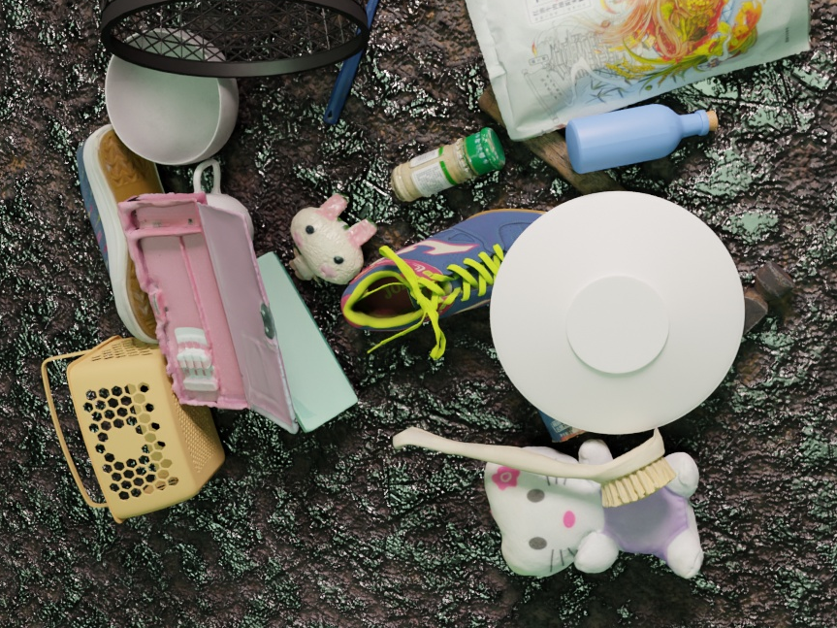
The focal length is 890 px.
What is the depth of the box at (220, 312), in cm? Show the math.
Opposite edges: (119, 202), (296, 431)
Physical span across the view ~ 28.2 cm
Span in pixels = sqrt((296 - 119)**2 + (431 - 202)**2) = 289 px
Distance from the camera = focal length * physical span / span in pixels = 890 * 28.2 / 289 = 86.8 cm
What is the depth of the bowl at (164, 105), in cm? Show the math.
Opposite edges: (169, 27), (169, 165)
Physical span across the view ~ 13.8 cm
Span in pixels = 165 - 27 = 138 px
Distance from the camera = focal length * physical span / span in pixels = 890 * 13.8 / 138 = 89.0 cm
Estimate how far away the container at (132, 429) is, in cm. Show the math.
Opposite edges: (104, 340), (161, 509)
Physical span across the view ~ 19.7 cm
Span in pixels = sqrt((161 - 104)**2 + (509 - 340)**2) = 178 px
Distance from the camera = focal length * physical span / span in pixels = 890 * 19.7 / 178 = 98.5 cm
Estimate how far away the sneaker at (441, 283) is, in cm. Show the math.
Opposite edges: (490, 211), (369, 352)
Physical span across the view ~ 17.8 cm
Span in pixels = sqrt((490 - 369)**2 + (352 - 211)**2) = 186 px
Distance from the camera = focal length * physical span / span in pixels = 890 * 17.8 / 186 = 85.2 cm
